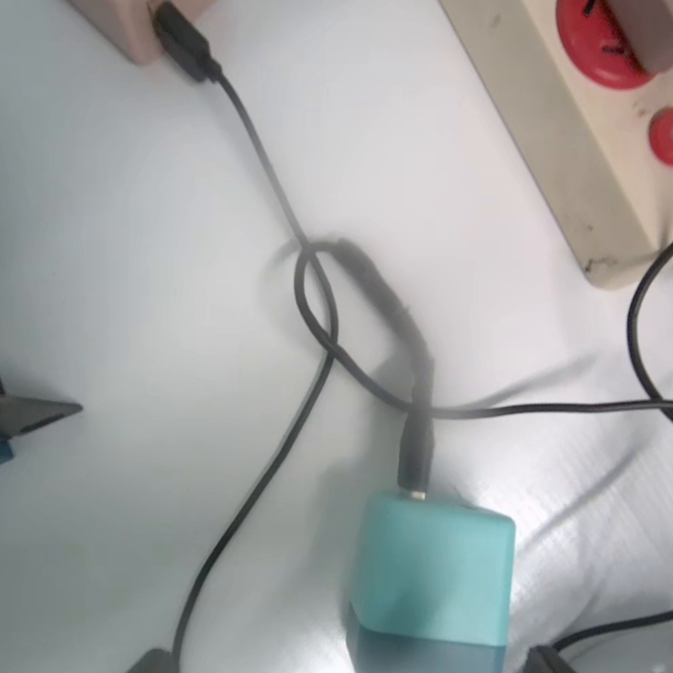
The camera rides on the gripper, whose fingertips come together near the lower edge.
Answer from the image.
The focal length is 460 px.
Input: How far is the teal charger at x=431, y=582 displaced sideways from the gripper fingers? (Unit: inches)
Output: right: 0.9 in
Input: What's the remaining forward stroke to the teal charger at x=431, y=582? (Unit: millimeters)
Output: around 27 mm
